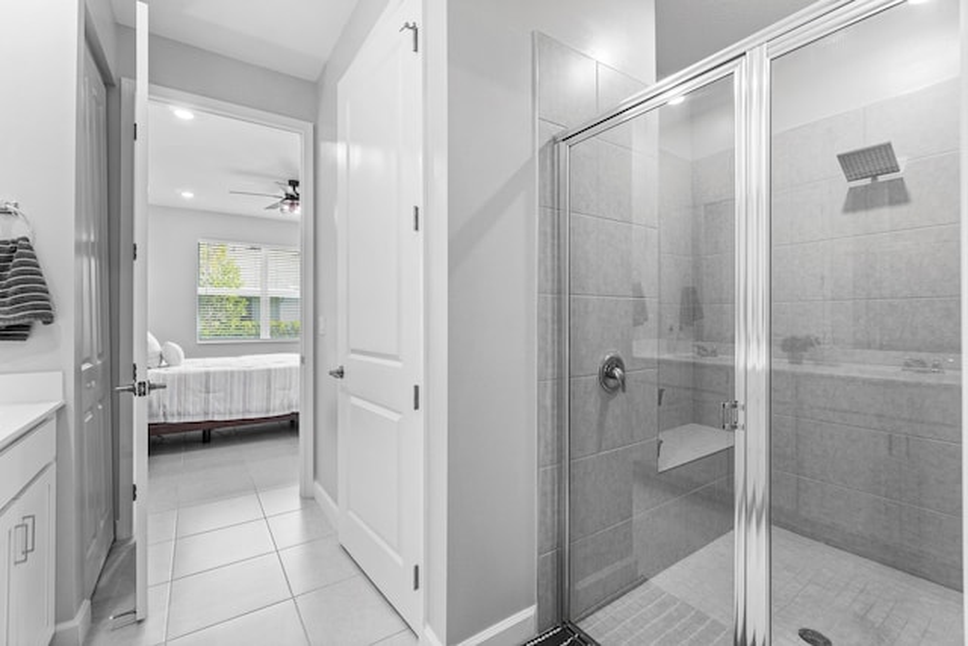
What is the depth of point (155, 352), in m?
4.41
